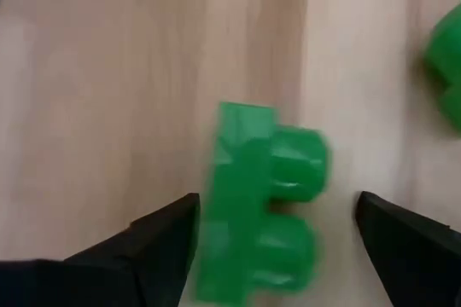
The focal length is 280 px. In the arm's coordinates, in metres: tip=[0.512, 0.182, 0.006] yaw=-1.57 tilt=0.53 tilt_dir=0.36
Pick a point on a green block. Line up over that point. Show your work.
Green block: pixel (259, 226)
Where the gripper would land: (282, 201)
Gap right in the image ≈ -0.004 m
Gap up in the image ≈ -0.007 m
Image right, in the arm's axes = (cos(yaw), sin(yaw)) = (cos(-1.57), sin(-1.57)) = (0.001, -1.000)
Image up, in the arm's axes = (-sin(yaw), cos(yaw)) = (1.000, 0.001)
Move = gap right · image right + gap up · image up = -0.004 · (0.001, -1.000) + (-0.007) · (1.000, 0.001) = (-0.007, 0.004) m
New position = tip + move = (0.512, 0.182) + (-0.007, 0.004) = (0.505, 0.186) m
Distance to move = √((-0.007)² + 0.004²) = 0.008 m
Lined up before the move (within 0.02 m)? 0.008 < 0.02, so yes
